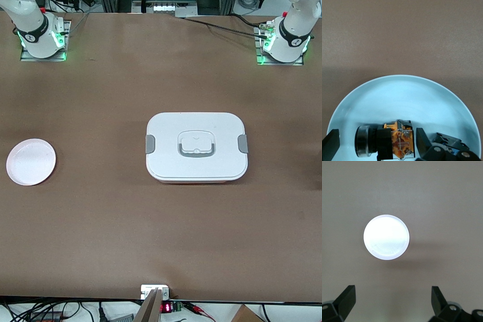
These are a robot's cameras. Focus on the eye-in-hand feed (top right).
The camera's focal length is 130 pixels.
(1) How far laterally do the gripper fingers have to travel to be aligned with the orange switch at [394, 143]?
Solution: right: 1.9 centimeters
